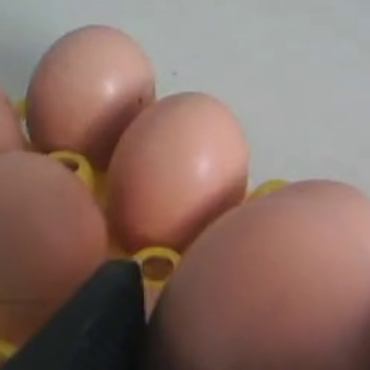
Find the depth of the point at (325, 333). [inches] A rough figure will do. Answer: Approximately 4 inches.
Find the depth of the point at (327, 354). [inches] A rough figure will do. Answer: Approximately 4 inches.
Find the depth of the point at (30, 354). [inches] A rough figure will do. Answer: Approximately 4 inches.
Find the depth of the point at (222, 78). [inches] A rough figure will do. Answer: Approximately 13 inches.
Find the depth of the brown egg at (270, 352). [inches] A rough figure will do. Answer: Approximately 4 inches.
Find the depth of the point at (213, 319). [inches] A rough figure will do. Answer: Approximately 4 inches.
